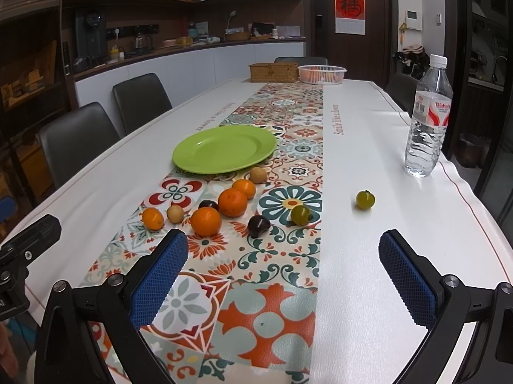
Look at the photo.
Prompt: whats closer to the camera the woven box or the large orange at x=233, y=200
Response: the large orange

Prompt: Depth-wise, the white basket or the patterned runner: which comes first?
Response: the patterned runner

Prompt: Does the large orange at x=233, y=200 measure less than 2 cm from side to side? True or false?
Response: false

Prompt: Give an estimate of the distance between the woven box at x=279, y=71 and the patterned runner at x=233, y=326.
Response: 118.0 cm

